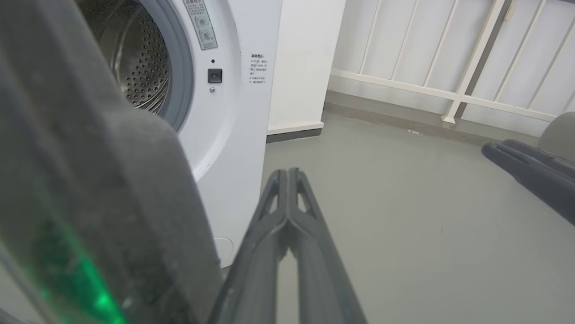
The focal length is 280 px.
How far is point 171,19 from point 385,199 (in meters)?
0.928

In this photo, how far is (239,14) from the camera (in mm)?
391

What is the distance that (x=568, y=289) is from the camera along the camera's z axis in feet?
2.576

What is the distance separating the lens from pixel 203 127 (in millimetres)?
470

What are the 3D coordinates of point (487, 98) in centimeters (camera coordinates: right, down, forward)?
(123.7, -39.4, 167.7)

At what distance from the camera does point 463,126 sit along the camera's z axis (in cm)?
179.8

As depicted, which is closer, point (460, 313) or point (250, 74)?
point (250, 74)

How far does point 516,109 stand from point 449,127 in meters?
0.373

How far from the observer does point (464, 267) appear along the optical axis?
811 millimetres

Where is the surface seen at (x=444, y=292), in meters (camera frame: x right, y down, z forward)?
(0.416, 0.347, 0.725)

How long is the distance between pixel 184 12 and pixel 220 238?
427mm

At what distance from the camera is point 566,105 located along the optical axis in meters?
1.503

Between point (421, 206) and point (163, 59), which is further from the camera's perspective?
point (421, 206)

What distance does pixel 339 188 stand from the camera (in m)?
1.073

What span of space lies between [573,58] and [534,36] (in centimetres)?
23.7

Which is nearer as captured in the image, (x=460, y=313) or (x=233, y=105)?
(x=233, y=105)

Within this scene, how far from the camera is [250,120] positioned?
0.489 meters

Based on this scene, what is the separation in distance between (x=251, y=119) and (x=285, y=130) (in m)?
0.823

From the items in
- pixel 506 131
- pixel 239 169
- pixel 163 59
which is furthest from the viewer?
pixel 506 131

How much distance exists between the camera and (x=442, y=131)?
176.5 cm

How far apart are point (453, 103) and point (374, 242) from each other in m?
1.383

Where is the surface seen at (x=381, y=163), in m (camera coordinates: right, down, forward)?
(0.436, 0.007, 1.298)

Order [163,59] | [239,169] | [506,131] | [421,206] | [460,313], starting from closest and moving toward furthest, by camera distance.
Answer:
[163,59] → [239,169] → [460,313] → [421,206] → [506,131]
